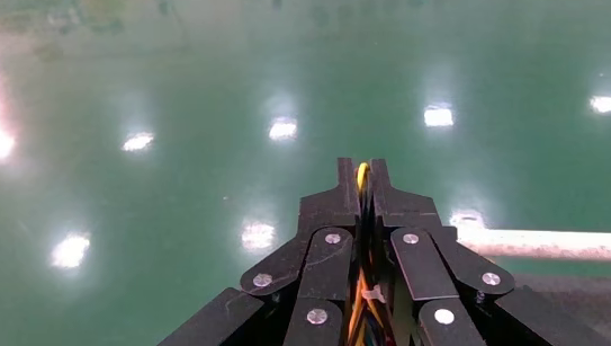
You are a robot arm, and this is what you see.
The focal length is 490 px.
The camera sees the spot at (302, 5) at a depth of 3.61 m.
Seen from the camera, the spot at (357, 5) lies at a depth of 3.50 m.
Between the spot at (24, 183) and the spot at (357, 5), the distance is 2.43 m.
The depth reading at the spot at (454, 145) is 2.03 m.
